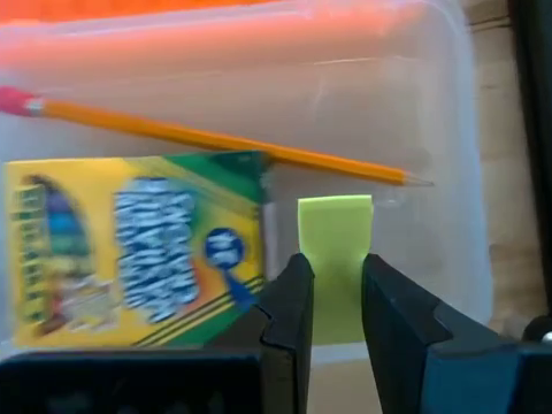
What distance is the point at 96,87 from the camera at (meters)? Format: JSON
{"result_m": 0.182}
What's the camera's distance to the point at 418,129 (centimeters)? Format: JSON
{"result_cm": 17.6}
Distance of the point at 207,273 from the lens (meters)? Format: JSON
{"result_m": 0.143}
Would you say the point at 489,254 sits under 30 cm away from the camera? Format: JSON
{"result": true}
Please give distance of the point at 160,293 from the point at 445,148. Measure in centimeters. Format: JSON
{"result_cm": 14.3}
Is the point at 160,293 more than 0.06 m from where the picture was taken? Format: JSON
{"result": true}
